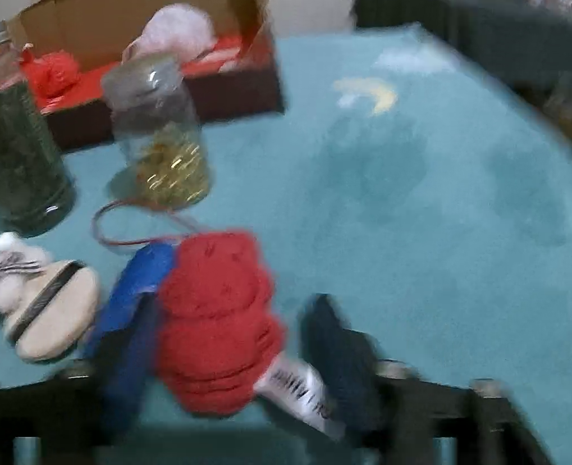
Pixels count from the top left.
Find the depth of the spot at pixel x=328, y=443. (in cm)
Roughly 9.6 cm.
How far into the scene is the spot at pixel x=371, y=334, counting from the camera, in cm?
Roughly 12.3 cm.
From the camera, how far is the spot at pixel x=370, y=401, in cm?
Roughly 7.1 cm.
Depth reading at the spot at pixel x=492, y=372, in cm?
Roughly 10.4 cm.
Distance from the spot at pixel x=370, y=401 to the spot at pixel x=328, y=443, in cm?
Roughly 3.8 cm.
